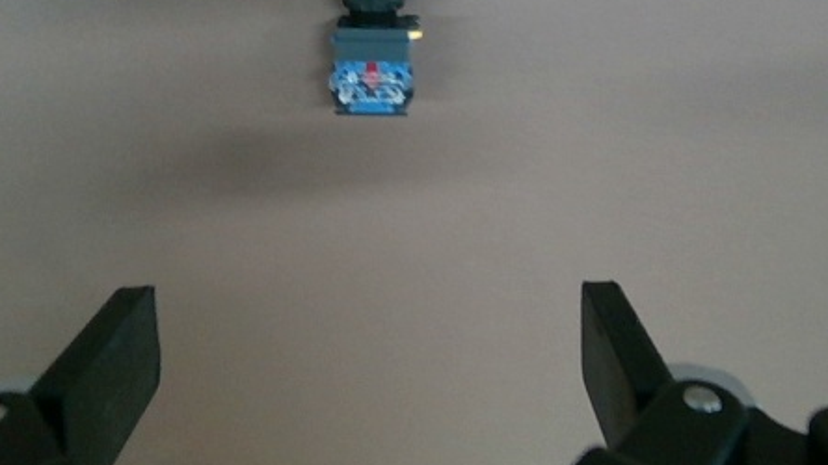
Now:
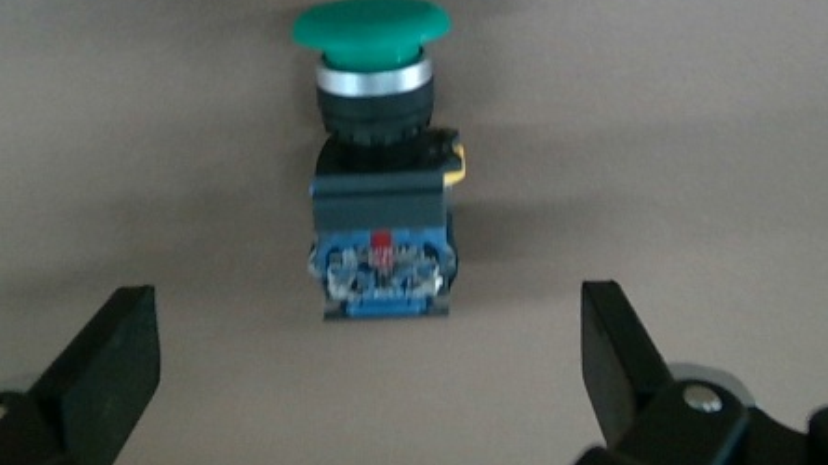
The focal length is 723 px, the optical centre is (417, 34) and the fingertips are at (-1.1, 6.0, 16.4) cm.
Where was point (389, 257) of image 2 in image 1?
[375, 77]
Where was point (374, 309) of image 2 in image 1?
[365, 109]
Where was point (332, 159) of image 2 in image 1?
[346, 19]
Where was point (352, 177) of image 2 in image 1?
[357, 30]
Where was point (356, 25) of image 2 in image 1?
out of view
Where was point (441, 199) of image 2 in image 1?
[407, 46]
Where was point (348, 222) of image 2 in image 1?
[354, 55]
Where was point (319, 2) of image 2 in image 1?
out of view
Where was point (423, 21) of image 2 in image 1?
out of view
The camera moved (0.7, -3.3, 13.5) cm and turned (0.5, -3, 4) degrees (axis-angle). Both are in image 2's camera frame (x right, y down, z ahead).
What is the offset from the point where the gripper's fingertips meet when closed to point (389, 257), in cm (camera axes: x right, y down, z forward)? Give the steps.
Match in image 1: (375, 77)
Lens distortion: small
Without the rotation = (375, 77) rotated by (-0.5, 3, -4) degrees = (416, 85)
Parallax in y = 85 - 257 = -172 px
Pixels from centre = 85 - 34 = 51 px
Depth = (focal length * move down - pixels from centre * move ahead) / parallax = (723 * (-3.3) - 51 * 13.5) / (-172) = (-2385.9 - 688.5) / (-172) = -3074.4 / (-172) = 17.9 cm
Right of the camera = (x - centre x) * depth / focal length = (389 - 417) * 17.9 / 723 = -0.7 cm
Down from the camera = (y - centre y) * depth / focal length = (257 - 34) * 17.9 / 723 = 5.5 cm
From the fingertips = (right, down, depth) - fingertips = (-0.7, 5.5, 17.9) - (-1.1, 6.0, 16.4) = (0.4, -0.5, 1.5) cm
Between the fingers? no
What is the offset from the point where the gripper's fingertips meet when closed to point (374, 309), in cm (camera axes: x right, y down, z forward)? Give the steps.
Match in image 1: (365, 109)
Lens distortion: small
Without the rotation = (365, 109) rotated by (-0.5, 3, -4) degrees = (408, 117)
Parallax in y = 117 - 309 = -192 px
Pixels from centre = 117 - 34 = 83 px
Depth = (focal length * move down - pixels from centre * move ahead) / parallax = (723 * (-3.3) - 83 * 13.5) / (-192) = (-2385.9 - 1120.5) / (-192) = -3506.4 / (-192) = 18.3 cm
Right of the camera = (x - centre x) * depth / focal length = (374 - 417) * 18.3 / 723 = -1.1 cm
Down from the camera = (y - centre y) * depth / focal length = (309 - 34) * 18.3 / 723 = 7.0 cm
From the fingertips = (right, down, depth) - fingertips = (-1.1, 7.0, 18.3) - (-1.1, 6.0, 16.4) = (0.0, 1.0, 1.9) cm
Between the fingers? no
